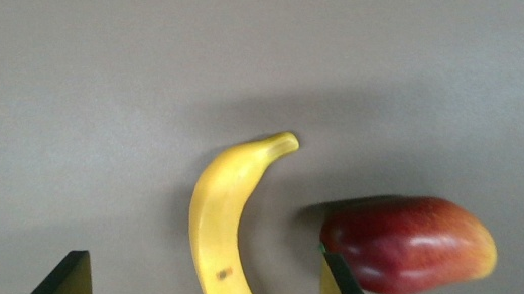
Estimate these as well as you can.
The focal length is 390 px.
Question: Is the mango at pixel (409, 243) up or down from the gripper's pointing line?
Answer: In gripper coordinates, the vertical direction toward the mango at pixel (409, 243) is down.

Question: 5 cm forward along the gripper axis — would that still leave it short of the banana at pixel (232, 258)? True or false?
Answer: true

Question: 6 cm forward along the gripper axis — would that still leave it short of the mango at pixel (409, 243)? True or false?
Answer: true

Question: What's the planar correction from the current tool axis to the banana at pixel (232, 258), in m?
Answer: Go 0.012 m to the right and 0.040 m down.

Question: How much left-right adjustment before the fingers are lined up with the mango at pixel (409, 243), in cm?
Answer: 12.7 cm to the right.

